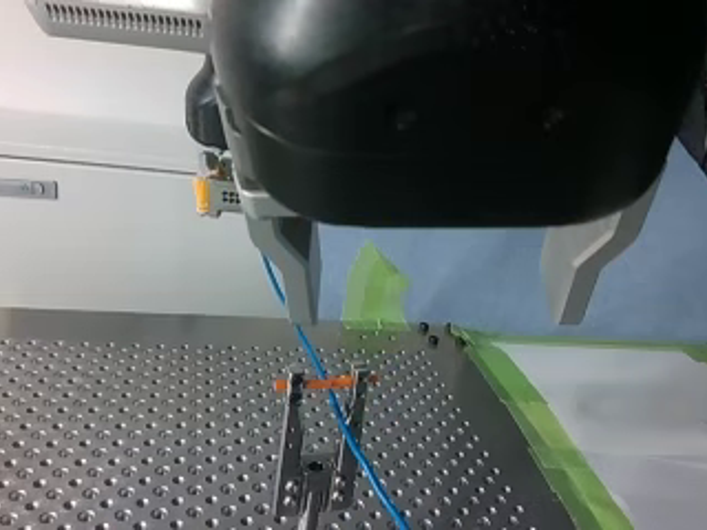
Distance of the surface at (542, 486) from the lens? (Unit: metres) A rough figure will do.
~0.47 metres
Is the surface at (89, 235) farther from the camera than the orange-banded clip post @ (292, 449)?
yep
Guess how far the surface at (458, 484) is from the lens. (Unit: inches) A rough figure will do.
~18 inches
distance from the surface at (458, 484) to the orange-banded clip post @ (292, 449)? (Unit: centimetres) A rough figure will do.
~24 centimetres
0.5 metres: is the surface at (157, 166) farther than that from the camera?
yep
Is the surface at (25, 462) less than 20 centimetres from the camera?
nope
